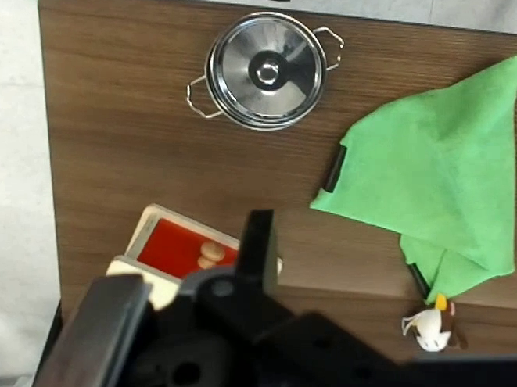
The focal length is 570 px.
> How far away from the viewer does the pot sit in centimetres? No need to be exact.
50
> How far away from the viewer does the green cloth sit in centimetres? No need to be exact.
51
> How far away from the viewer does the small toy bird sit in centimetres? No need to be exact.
58
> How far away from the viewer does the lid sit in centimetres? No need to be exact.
48
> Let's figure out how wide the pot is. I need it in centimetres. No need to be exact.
9
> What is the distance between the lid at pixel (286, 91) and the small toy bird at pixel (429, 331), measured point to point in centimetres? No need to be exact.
28
